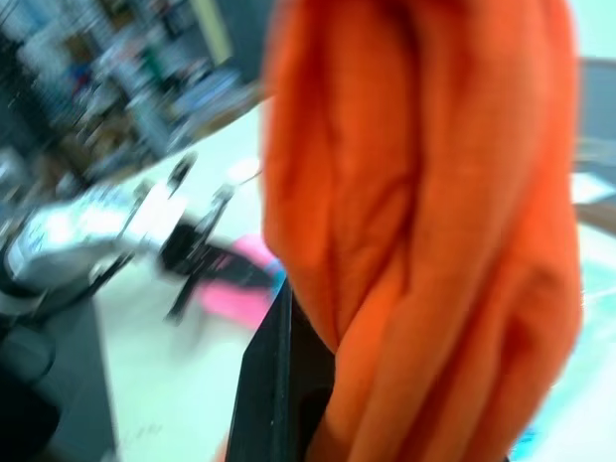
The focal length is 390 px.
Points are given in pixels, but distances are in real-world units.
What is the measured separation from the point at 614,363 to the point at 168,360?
0.367 metres

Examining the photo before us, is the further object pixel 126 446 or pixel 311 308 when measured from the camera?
pixel 126 446

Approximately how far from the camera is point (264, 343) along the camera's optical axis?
70 mm

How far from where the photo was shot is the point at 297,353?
0.206 ft

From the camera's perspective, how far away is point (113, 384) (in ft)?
1.284

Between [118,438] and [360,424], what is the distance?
0.372 metres

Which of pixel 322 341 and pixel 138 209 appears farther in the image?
pixel 138 209

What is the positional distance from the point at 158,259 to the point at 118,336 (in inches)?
5.74

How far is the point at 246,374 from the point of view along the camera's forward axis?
0.071m

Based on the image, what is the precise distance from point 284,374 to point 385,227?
0.027m

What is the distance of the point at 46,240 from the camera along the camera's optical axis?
0.339m

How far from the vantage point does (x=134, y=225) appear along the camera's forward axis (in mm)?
352

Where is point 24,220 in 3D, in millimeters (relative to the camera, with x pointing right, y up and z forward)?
(-279, 11, 379)

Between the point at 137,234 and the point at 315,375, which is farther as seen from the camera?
the point at 137,234

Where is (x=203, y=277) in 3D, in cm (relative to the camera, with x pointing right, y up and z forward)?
(-9.9, -4.4, 36.8)

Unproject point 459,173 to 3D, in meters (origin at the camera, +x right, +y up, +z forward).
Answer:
(0.021, 0.008, 0.054)

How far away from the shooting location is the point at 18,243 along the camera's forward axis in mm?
344

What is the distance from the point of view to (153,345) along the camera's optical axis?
407 mm

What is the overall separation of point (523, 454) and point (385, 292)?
9.91 inches

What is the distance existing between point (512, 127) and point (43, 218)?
0.396 metres

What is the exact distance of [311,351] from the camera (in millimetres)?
64
